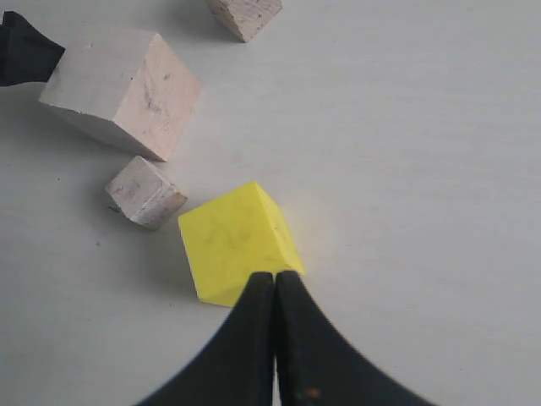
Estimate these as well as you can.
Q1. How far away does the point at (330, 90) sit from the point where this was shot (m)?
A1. 0.352

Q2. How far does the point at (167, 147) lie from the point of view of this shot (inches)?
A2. 14.6

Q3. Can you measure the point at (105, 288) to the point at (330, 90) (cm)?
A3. 25.3

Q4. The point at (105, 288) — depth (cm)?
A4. 35.2

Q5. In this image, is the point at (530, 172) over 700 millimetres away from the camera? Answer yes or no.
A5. No

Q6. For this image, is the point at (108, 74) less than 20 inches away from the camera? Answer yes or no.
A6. Yes

